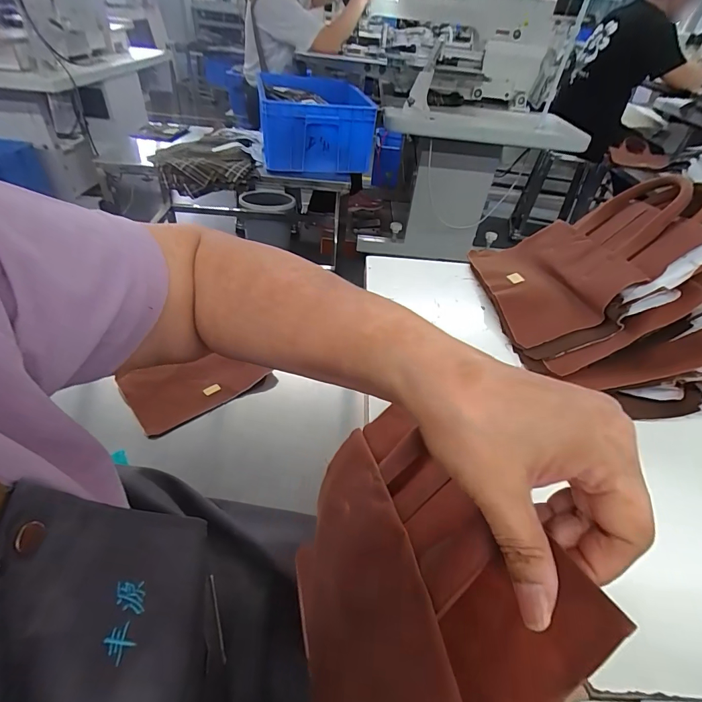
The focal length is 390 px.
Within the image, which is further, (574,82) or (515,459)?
(574,82)

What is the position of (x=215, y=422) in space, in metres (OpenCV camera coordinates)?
(-0.238, 0.125, 0.685)

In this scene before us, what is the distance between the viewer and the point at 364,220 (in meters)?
2.280

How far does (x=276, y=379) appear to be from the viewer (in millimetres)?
758

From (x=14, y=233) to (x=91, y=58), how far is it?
2.392 meters

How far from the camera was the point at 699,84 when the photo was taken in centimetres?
191.1

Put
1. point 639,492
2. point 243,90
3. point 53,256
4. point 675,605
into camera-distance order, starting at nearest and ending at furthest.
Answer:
point 639,492
point 53,256
point 675,605
point 243,90

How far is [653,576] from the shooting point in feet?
0.935

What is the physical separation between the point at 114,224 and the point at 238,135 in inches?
54.18

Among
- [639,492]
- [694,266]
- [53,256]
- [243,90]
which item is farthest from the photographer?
[243,90]

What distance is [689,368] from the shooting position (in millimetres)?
367

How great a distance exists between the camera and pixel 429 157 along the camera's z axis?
1702mm

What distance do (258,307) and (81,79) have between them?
2187 millimetres

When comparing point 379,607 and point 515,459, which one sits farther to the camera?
point 379,607

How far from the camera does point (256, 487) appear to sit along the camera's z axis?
2.056 feet

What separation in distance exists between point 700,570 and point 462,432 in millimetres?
284

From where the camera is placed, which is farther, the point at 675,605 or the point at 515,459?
the point at 675,605

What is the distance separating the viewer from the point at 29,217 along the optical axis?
0.669ft

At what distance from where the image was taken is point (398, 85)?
169.1 centimetres

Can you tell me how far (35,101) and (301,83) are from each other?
116.9cm

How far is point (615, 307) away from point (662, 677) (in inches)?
12.27

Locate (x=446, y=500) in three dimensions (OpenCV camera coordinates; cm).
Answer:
(5.8, 9.1, 23.8)

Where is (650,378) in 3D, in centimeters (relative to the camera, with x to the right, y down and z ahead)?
(28.5, 2.6, 37.2)
